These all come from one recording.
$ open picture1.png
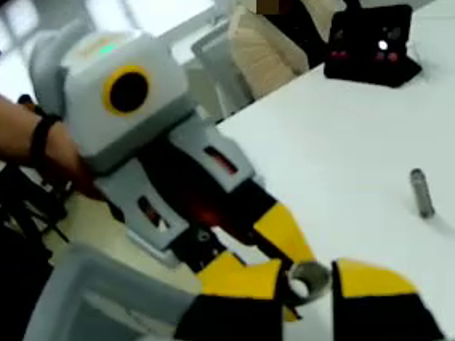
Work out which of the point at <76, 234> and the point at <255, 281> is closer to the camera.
In the comparison between the point at <76, 234> and the point at <255, 281>, the closer to the camera is the point at <255, 281>.
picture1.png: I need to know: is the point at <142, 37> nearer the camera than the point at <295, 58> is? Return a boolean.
True
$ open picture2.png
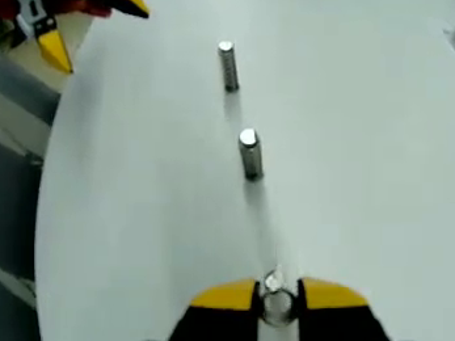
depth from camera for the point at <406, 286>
The camera is separated from the point at <406, 286> by 17.0 centimetres.
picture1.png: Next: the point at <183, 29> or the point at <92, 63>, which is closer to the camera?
Looking at the point at <183, 29> and the point at <92, 63>, the camera sits closer to the point at <92, 63>.
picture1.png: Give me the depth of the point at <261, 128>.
The camera's distance to the point at <261, 128> comes out to 64.2 centimetres.
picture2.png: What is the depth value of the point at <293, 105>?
By my estimate, the point at <293, 105> is 26.2 centimetres from the camera.
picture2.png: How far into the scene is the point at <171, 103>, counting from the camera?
Looking through the camera, the point at <171, 103> is about 28.5 centimetres away.
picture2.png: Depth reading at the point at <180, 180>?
The z-distance from the camera to the point at <180, 180> is 24.3 centimetres.
